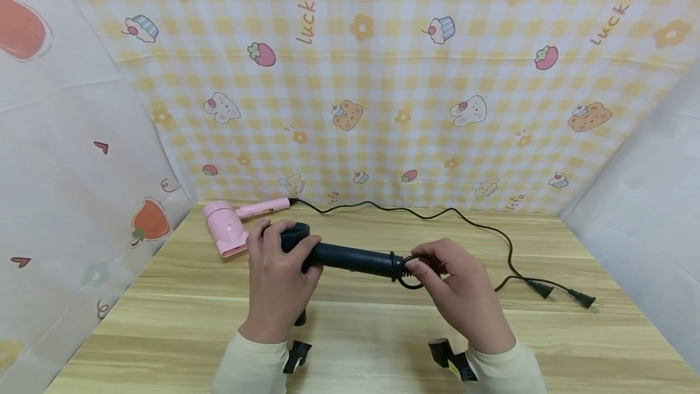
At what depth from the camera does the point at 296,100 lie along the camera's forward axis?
507mm

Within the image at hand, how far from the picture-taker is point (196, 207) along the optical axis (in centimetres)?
66.4

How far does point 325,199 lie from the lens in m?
0.704

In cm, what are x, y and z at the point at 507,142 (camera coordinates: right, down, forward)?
(33.8, -13.1, 56.3)

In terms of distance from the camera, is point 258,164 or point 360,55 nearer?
point 360,55

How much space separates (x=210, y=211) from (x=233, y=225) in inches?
2.89

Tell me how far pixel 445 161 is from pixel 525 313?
0.377 meters

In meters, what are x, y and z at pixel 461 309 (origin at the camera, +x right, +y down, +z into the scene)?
(0.114, 0.133, 0.271)

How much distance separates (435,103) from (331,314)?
490mm

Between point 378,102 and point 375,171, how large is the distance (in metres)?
0.184

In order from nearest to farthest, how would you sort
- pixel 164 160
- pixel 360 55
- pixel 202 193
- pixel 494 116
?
pixel 360 55, pixel 494 116, pixel 164 160, pixel 202 193

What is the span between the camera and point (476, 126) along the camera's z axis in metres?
0.537

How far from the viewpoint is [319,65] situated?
45.4 centimetres

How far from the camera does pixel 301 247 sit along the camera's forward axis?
321 mm

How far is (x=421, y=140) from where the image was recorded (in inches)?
22.45

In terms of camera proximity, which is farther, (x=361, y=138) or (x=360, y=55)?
(x=361, y=138)

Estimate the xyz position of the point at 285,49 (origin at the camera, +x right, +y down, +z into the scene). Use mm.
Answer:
(-118, -281, 440)

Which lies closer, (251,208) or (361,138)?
(361,138)

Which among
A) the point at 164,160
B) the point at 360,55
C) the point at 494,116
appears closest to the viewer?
the point at 360,55

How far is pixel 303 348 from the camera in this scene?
1.131 ft

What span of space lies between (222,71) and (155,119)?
0.184 metres

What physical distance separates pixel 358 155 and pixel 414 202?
0.225m

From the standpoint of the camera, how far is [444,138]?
566mm
